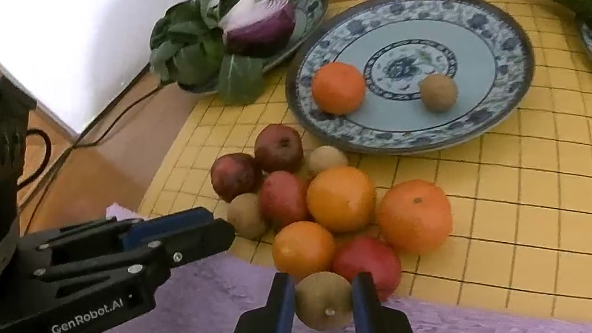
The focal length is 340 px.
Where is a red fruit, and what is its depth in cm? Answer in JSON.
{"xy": [371, 254], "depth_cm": 14.3}
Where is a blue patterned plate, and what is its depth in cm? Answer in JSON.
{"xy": [311, 3], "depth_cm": 31.5}
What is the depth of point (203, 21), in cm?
25.2
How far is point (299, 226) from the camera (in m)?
0.161
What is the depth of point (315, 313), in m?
0.117
